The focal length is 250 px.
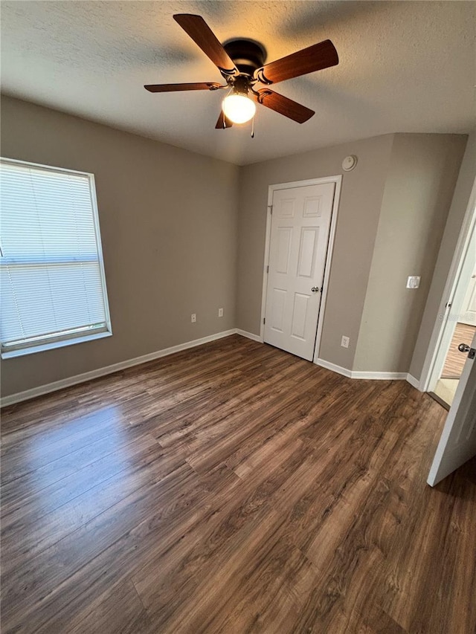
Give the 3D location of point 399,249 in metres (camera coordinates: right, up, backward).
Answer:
(1.56, 0.65, -2.42)

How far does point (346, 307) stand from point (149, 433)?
2.26 metres

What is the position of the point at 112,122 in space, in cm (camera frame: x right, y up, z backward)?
(-111, 172, -221)

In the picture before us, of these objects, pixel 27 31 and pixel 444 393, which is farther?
pixel 444 393

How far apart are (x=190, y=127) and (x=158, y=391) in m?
2.47

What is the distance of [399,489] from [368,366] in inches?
54.9

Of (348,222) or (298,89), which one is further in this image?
(348,222)

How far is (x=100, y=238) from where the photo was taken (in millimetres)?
2438

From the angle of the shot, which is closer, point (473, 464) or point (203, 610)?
point (203, 610)

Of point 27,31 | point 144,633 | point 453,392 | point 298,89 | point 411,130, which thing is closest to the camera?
point 144,633

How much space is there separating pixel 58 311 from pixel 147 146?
1868 mm

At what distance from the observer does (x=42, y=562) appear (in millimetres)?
1149

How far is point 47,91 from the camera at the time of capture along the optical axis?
1763 millimetres

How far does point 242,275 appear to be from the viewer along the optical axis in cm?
375

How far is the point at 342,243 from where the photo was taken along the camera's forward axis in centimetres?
263

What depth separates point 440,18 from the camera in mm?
1074

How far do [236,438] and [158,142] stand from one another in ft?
9.70

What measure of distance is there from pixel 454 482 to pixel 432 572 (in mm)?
674

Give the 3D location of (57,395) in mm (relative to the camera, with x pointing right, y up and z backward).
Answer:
(-1692, -740, -2346)

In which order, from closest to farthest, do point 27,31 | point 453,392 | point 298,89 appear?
point 27,31
point 298,89
point 453,392

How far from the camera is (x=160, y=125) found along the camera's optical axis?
2.22 meters

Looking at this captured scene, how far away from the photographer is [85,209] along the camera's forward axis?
234cm

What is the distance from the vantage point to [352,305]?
266 centimetres
